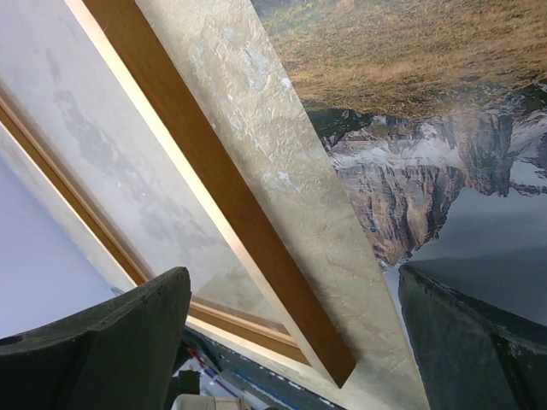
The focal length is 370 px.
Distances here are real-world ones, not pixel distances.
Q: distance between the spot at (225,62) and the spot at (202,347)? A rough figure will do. 50 cm
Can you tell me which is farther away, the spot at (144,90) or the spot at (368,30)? the spot at (144,90)
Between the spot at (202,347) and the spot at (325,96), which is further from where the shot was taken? the spot at (202,347)
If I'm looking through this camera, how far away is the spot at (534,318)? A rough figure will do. 12 cm
